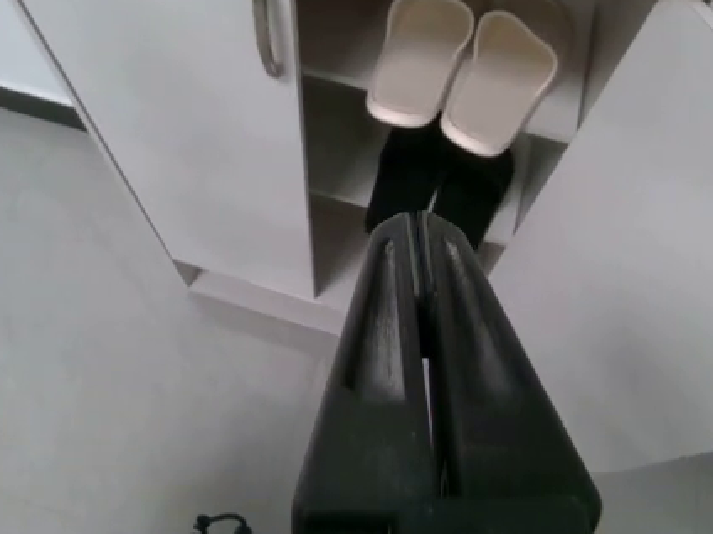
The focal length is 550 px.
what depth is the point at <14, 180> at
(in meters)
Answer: I'd say 1.209 m.
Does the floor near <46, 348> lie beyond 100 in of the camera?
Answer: no
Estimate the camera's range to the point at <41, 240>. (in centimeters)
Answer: About 116.1 cm.
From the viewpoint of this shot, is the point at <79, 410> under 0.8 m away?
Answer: no
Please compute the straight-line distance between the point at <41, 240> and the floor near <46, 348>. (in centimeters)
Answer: approx 24.1 cm
